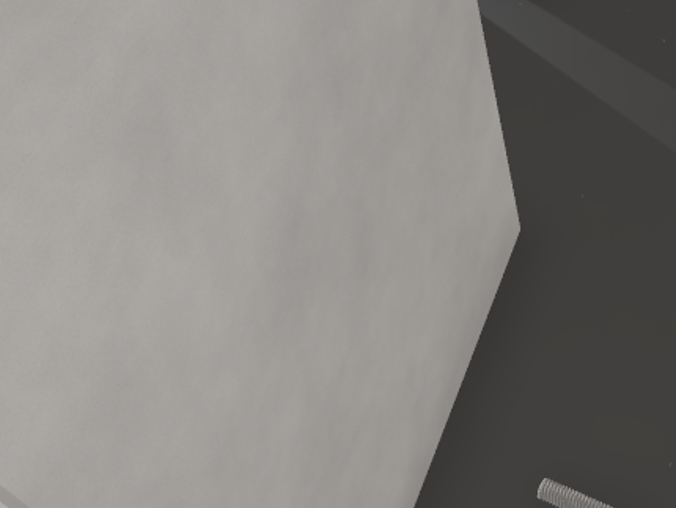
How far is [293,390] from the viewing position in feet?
1.336

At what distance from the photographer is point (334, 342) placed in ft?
1.421

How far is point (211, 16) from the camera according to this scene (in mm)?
312

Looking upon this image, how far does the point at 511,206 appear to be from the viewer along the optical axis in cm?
62.9

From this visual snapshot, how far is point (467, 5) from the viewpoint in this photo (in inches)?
19.68

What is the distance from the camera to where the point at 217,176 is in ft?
1.086

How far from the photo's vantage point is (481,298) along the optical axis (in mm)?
609

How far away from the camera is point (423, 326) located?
528mm
